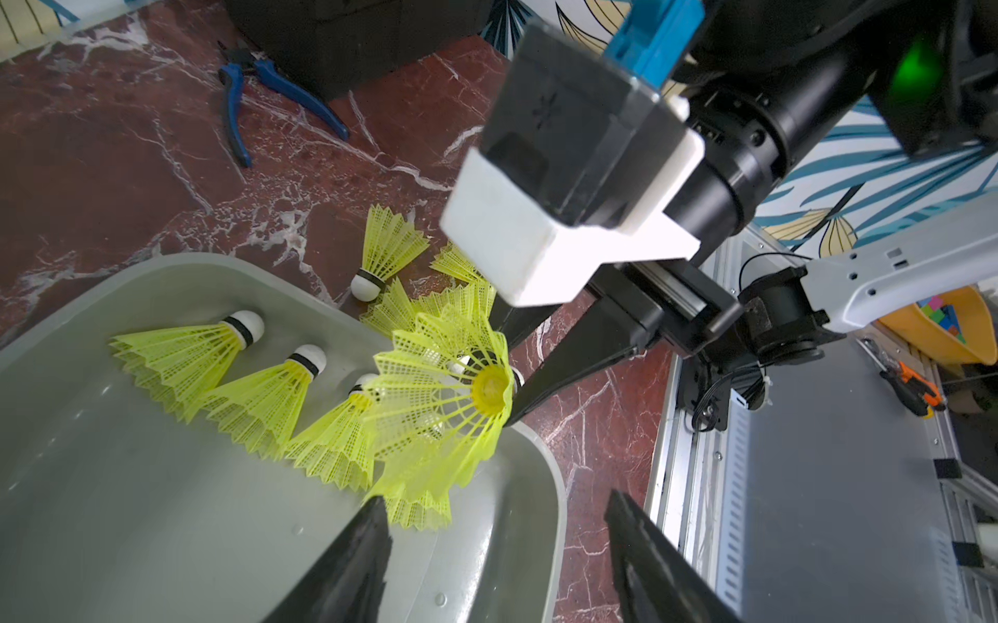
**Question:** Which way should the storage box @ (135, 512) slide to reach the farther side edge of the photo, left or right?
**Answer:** Right.

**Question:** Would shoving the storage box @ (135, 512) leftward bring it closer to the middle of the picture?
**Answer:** No.

